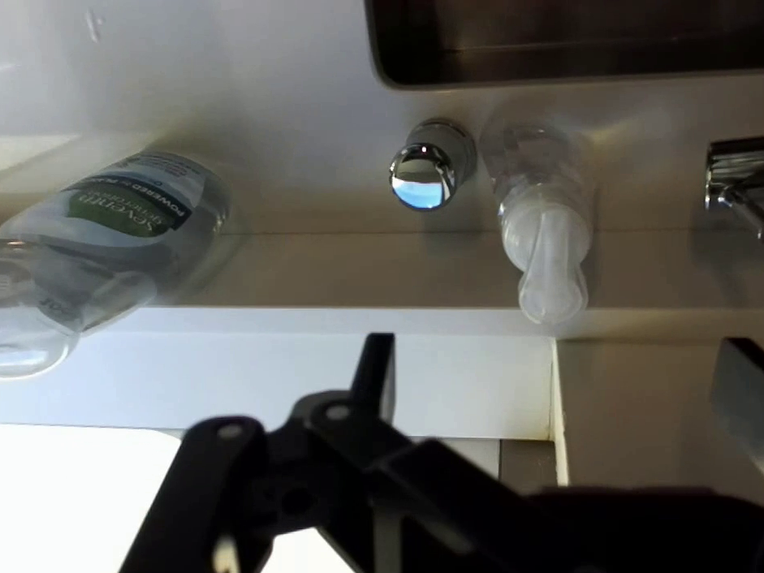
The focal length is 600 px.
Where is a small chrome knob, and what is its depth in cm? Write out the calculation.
Position in the image: (435, 161)
Edges: (404, 147), (460, 185)
Span in the image = √((460 - 404)² + (185 - 147)²) = 68 px
Physical span ≈ 3.9 cm
Depth = focal length · physical span / span in the image = 600 · 3.9 / 68 = 34.4 cm
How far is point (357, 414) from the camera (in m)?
0.12
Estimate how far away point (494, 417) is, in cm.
37.8
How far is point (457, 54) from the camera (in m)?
0.52
